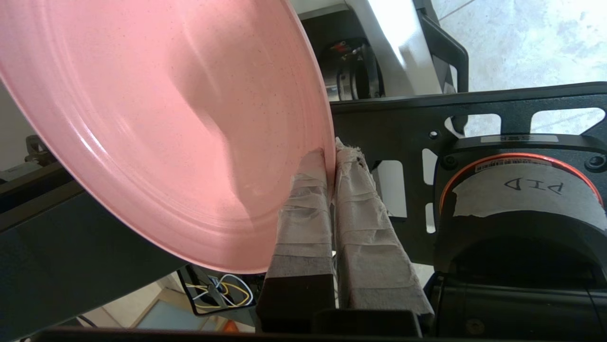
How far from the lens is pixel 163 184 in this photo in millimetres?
223

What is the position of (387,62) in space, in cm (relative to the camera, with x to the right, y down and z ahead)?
(14.3, -19.1, 52.8)

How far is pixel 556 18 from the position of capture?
586mm

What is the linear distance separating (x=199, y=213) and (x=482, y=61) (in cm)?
70.9

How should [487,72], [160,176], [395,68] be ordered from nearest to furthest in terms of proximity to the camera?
[160,176] → [395,68] → [487,72]

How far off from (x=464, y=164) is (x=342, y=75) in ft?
1.48

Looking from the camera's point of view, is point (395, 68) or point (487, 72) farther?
point (487, 72)

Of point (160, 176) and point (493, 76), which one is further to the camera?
point (493, 76)

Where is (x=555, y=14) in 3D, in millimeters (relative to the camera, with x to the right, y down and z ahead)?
(484, -308, 583)

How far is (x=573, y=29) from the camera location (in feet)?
1.92

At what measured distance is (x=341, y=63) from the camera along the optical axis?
610 millimetres

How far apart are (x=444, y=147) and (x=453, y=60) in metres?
0.36

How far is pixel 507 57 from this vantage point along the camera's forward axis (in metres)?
0.65

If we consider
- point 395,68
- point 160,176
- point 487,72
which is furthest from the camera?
point 487,72

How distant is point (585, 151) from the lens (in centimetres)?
17.9

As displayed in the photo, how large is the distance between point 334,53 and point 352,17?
0.343ft

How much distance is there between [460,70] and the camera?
0.51 meters

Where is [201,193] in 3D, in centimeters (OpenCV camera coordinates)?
(-7.6, 1.5, 22.1)

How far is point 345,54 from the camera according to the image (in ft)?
1.96

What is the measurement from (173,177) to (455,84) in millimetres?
525

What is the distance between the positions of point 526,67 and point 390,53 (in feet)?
1.16

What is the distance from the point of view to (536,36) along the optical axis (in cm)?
61.4

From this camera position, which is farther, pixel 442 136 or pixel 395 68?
pixel 395 68
